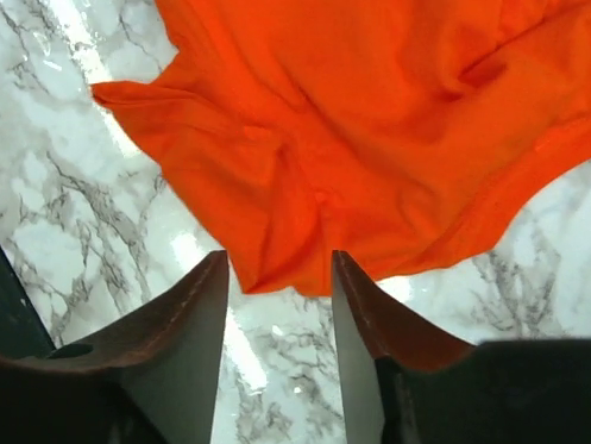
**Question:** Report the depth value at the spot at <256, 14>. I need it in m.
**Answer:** Approximately 0.309 metres

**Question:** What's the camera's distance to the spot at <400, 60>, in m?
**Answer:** Approximately 0.318 metres

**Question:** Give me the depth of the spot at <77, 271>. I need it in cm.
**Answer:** Approximately 33.8 centimetres

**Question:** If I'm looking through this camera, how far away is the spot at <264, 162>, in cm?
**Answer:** Approximately 31.1 centimetres

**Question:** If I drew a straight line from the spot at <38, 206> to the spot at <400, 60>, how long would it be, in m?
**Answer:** Approximately 0.274 metres

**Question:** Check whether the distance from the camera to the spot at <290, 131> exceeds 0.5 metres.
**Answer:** No

